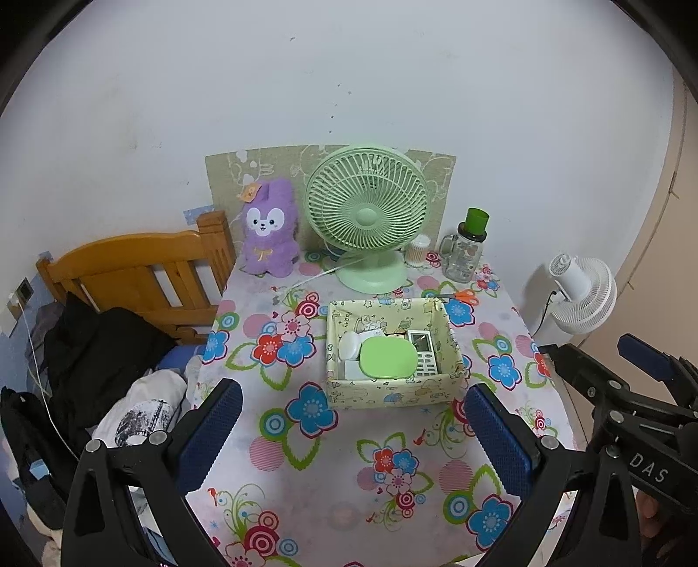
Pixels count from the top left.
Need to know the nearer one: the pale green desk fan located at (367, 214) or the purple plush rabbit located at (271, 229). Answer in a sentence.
Of the pale green desk fan located at (367, 214) and the purple plush rabbit located at (271, 229), the camera is closer to the pale green desk fan.

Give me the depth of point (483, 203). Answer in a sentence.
The camera is separated from point (483, 203) by 0.638 m.

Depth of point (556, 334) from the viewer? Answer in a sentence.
Seen from the camera, point (556, 334) lies at a depth of 1.212 m.

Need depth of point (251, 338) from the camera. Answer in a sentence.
The distance from the camera to point (251, 338) is 0.497 m.

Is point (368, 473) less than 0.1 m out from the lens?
No

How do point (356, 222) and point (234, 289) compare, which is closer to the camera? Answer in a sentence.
When point (356, 222) and point (234, 289) are compared by distance to the camera, the closer is point (356, 222).

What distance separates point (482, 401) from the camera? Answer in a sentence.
Along the camera's viewing axis, point (482, 401) is 0.091 m out.

